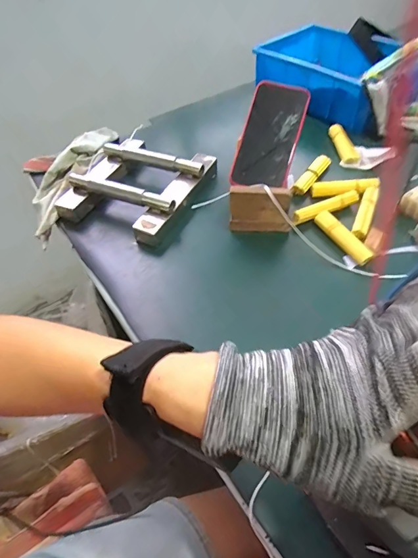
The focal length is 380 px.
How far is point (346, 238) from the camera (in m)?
0.51
